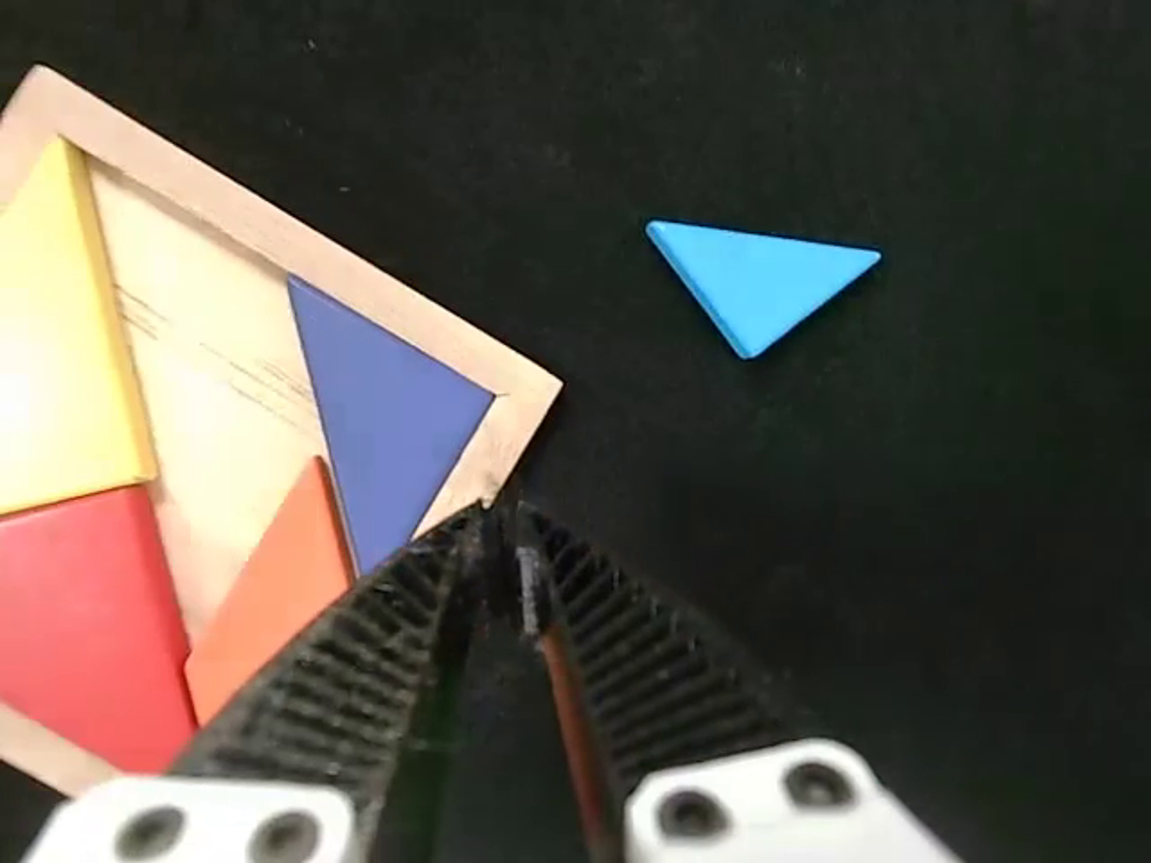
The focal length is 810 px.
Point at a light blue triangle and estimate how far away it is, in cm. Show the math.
Pixel: (765, 281)
Edge pixels: (747, 359), (764, 234)
Size in the image = sqrt((764 - 747)^2 + (359 - 234)^2) = 126 px
Real size: about 2.5 cm
Distance from the camera = focal length * real size / size in the image = 810 * 2.5 / 126 = 16.1 cm
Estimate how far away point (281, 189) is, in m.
0.162
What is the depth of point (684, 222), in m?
0.167
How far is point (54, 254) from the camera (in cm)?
15.4
